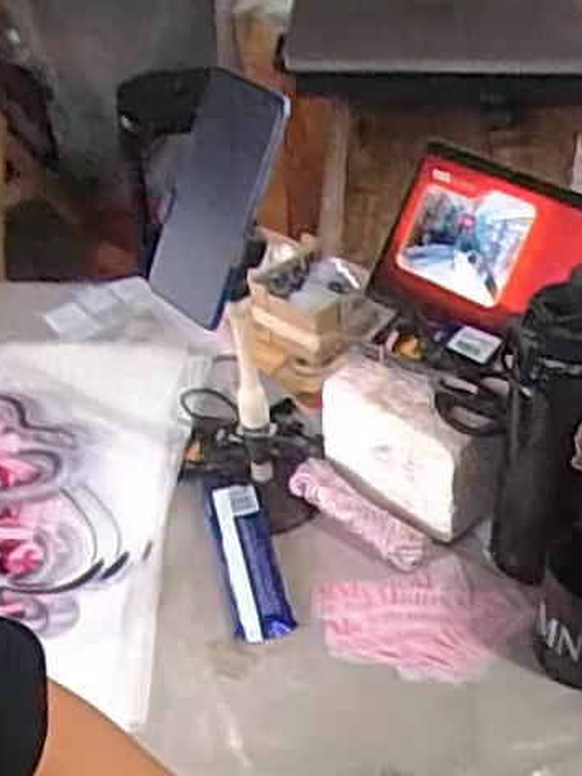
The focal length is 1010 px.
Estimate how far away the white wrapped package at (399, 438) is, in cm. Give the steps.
Opposite edges: (330, 375), (485, 516)
Physical size: about 18.1 cm
Apparent size = sqrt((485 - 330)^2 + (516 - 375)^2) = 210 px
Depth = focal length * physical size / apparent size = 1010 * 18.1 / 210 = 87.1 cm
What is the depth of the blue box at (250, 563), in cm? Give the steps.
Opposite edges: (232, 484), (268, 640)
Physical size: about 13.4 cm
Apparent size = sqrt((268 - 232)^2 + (640 - 484)^2) = 160 px
Depth = focal length * physical size / apparent size = 1010 * 13.4 / 160 = 84.6 cm
